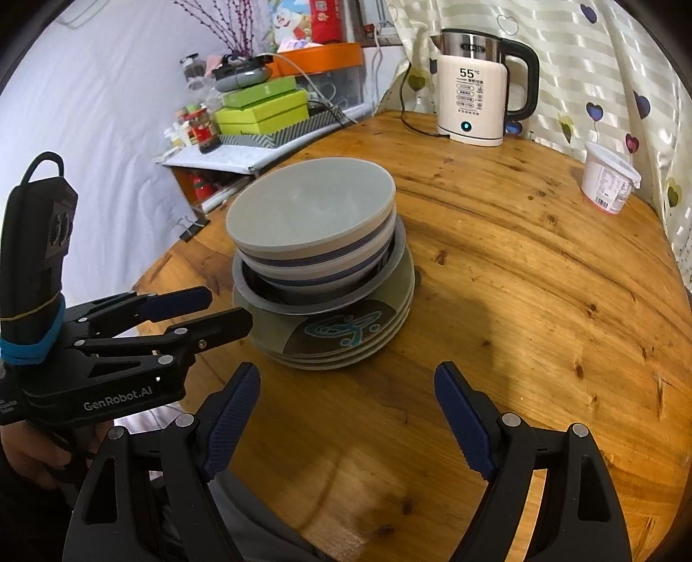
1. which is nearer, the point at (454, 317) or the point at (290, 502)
the point at (290, 502)
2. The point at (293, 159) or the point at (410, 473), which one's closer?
the point at (410, 473)
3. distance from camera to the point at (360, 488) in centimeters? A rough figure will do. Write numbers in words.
fourteen centimetres
